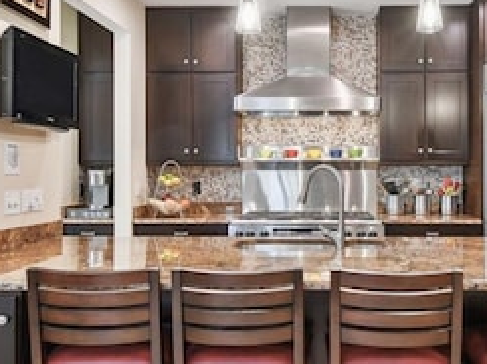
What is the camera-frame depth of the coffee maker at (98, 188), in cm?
480.1
